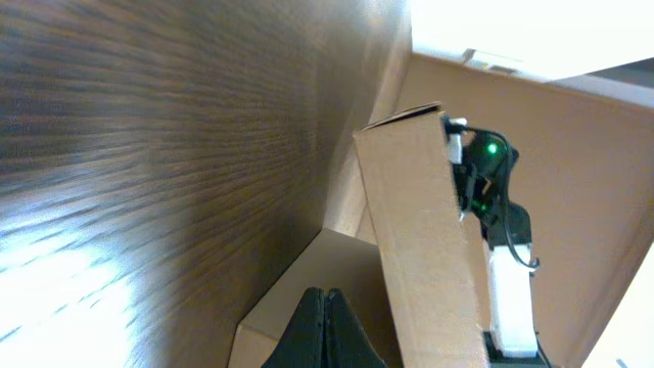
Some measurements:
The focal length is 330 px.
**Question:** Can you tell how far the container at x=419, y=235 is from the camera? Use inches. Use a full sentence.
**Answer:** Along the camera's viewing axis, the container at x=419, y=235 is 6.1in out.

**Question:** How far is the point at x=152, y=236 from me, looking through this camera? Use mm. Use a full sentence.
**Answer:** The camera sees the point at x=152, y=236 at a depth of 96mm.

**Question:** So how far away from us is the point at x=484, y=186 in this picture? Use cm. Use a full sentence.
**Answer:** In camera coordinates, the point at x=484, y=186 has a depth of 50.5cm.

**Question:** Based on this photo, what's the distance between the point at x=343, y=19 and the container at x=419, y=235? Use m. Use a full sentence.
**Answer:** As the crow flies, the point at x=343, y=19 to the container at x=419, y=235 is 0.142m.

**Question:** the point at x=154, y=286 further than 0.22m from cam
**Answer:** no

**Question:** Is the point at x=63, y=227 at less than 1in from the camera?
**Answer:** no

